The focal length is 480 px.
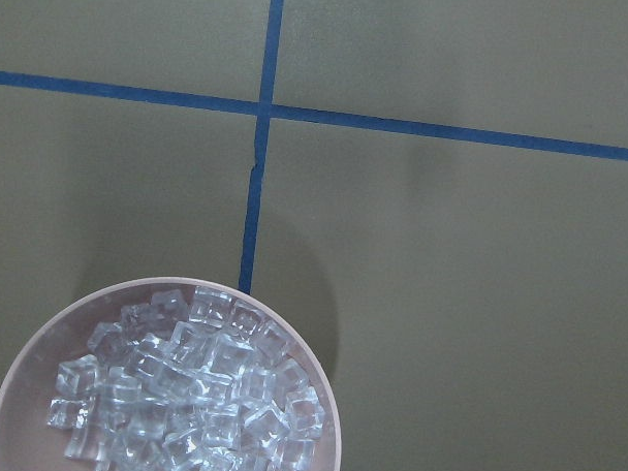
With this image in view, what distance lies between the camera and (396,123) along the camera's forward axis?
0.376 meters

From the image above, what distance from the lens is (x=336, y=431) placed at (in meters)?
0.282

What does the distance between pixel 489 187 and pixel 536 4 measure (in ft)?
0.499

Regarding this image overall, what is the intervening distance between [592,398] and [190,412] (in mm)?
319

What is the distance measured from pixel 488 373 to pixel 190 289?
245 millimetres

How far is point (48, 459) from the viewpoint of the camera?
0.315 m

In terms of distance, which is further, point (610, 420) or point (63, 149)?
point (610, 420)

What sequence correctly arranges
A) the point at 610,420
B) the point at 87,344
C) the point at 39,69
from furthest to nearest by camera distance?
the point at 610,420, the point at 39,69, the point at 87,344

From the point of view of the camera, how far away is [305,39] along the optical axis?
370mm

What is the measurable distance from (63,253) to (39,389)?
106 millimetres

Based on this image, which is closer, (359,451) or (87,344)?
(87,344)

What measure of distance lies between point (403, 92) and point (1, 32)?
1.016ft

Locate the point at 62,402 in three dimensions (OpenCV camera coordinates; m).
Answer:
(-0.166, 0.110, 0.319)

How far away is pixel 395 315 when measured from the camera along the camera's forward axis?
38.0 cm

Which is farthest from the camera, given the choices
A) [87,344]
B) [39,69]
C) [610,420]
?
[610,420]

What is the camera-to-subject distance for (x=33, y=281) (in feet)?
1.203

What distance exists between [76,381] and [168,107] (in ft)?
0.675

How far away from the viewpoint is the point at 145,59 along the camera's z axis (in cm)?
36.5

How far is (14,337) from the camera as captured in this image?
367mm

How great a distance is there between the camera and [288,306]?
0.376 meters

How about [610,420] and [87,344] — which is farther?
[610,420]

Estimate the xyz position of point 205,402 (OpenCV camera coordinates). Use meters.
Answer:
(-0.071, 0.109, 0.316)

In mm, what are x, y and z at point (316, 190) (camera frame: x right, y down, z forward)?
(2, -35, 374)
